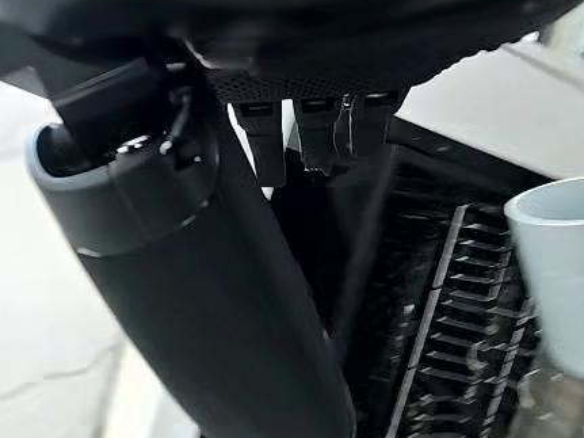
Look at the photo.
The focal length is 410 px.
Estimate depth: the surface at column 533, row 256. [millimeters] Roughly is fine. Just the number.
253

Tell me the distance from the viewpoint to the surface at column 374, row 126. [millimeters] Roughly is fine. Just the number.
134

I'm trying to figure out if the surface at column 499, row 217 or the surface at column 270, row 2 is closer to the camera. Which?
surface at column 270, row 2

